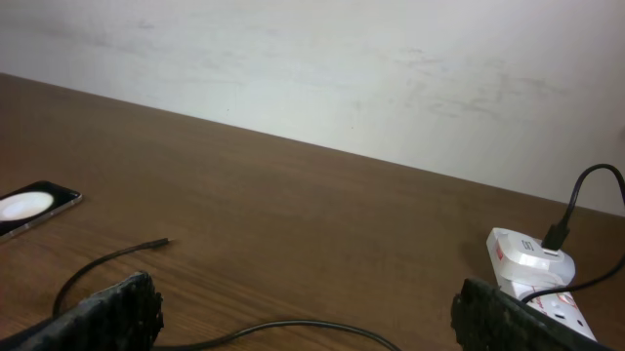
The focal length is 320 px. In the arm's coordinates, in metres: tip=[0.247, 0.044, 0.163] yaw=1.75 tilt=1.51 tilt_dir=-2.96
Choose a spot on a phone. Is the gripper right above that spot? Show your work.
Phone: at (29, 205)
Going straight down, the gripper lands: below the image
Offset right in the image ≈ -0.313 m
Offset up in the image ≈ 0.237 m
Image right, in the arm's axes = (cos(yaw), sin(yaw)) = (cos(1.75), sin(1.75)) = (-0.178, 0.984)
Image up, in the arm's axes = (-sin(yaw), cos(yaw)) = (-0.984, -0.178)
Move = offset right * image right + offset up * image up = -0.313 * (-0.178, 0.984) + 0.237 * (-0.984, -0.178) = (-0.177, -0.350) m
Target = tip + move = (0.247, 0.044) + (-0.177, -0.350) = (0.070, -0.306) m
Distance to move = sqrt((-0.177)^2 + (-0.350)^2) = 0.392 m
Lined up (within 0.02 m)? 0.392 >= 0.02, so no
